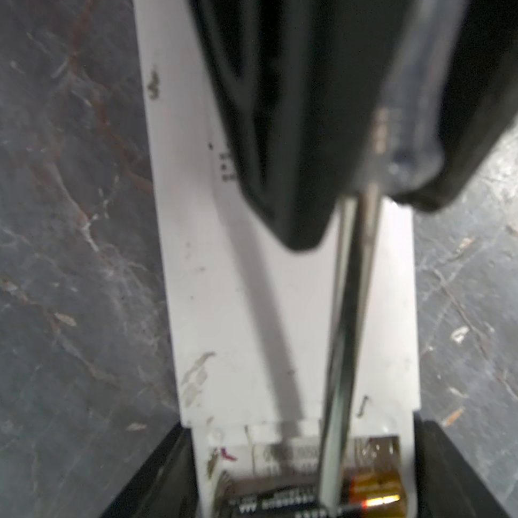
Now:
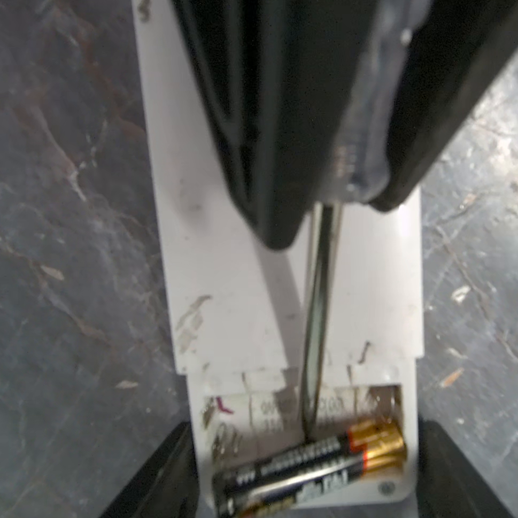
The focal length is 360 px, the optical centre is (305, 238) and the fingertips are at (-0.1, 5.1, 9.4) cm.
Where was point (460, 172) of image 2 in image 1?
[455, 218]
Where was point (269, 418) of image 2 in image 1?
[271, 465]
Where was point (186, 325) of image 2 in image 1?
[191, 381]
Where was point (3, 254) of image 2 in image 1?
[19, 302]
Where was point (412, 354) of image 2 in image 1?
[409, 406]
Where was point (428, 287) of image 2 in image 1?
[428, 328]
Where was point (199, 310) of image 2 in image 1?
[203, 366]
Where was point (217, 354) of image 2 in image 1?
[221, 408]
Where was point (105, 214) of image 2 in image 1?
[116, 262]
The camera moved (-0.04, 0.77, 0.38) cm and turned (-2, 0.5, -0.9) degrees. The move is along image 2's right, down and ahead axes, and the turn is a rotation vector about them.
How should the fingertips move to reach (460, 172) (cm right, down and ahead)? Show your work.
Same point in image 1: (455, 218)
Lens distortion: small, but non-square pixels can throw off triangulation
Depth by eye ≈ 8.9 cm
Right of the camera = (x − centre x) × depth ÷ focal length = (460 − 305) × 8.9 ÷ 360 = 3.8 cm
Down from the camera = (y − centre y) × depth ÷ focal length = (172 − 238) × 8.9 ÷ 360 = -1.6 cm
Offset = (right, down, depth) − fingertips = (3.8, -1.6, 8.9) − (-0.1, 5.1, 9.4) = (3.9, -6.7, -0.5) cm
Between the fingers? no
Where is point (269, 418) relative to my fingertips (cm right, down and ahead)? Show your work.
Same point in image 1: (271, 465)
Lens distortion: small, but non-square pixels can throw off triangulation
Depth by eye ≈ 8.7 cm
Right of the camera ≈ -0.9 cm
Down from the camera ≈ 4.1 cm
Offset = (right, down, depth) − fingertips = (-0.9, 4.1, 8.7) − (-0.1, 5.1, 9.4) = (-0.8, -1.0, -0.7) cm
Between the fingers? maybe
